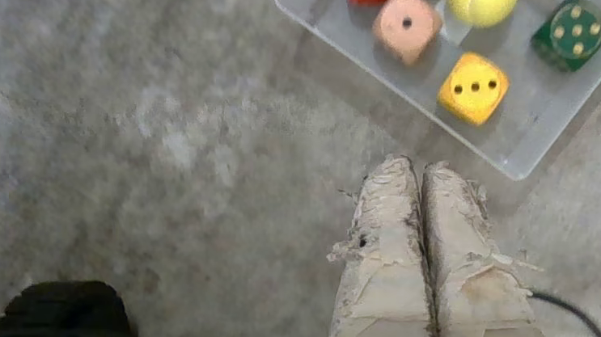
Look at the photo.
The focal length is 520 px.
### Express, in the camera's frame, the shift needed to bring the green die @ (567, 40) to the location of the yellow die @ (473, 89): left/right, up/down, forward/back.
Left 7.8 cm / down 3.9 cm / forward 1.5 cm.

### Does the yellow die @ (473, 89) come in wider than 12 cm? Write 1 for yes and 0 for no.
0

